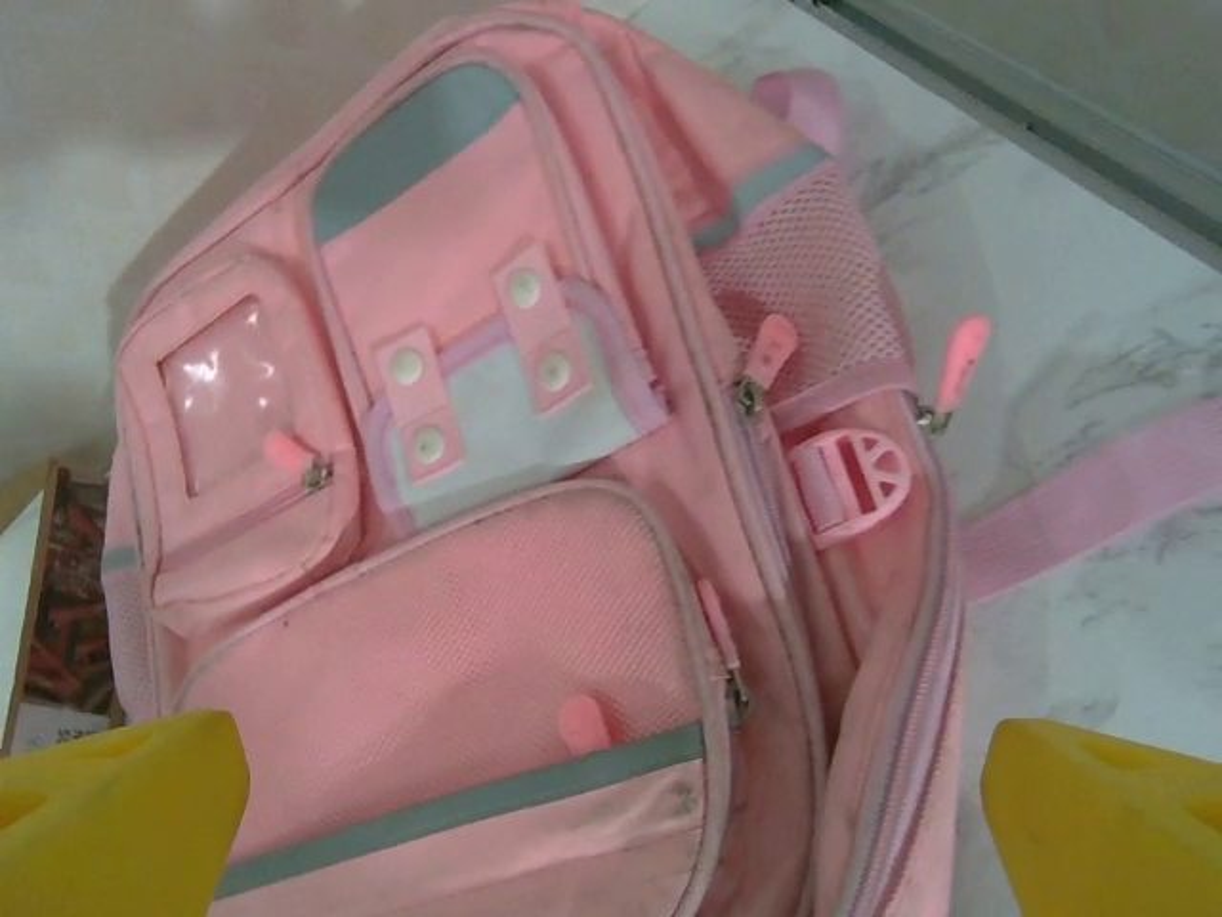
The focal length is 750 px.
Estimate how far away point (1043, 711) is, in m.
0.21
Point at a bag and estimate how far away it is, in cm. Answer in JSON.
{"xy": [531, 505], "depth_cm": 25.3}
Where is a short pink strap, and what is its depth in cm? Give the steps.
Position in the image: (1165, 467)
Endpoints: (1076, 460), (1111, 537)
Span in pixels = sqrt((1111 - 1076)**2 + (537 - 460)**2) = 85 px
Actual span ~ 2.6 cm
Depth = focal length * actual span / span in pixels = 750 * 2.6 / 85 = 22.9 cm
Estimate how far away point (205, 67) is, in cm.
36.5
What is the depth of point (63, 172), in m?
0.37
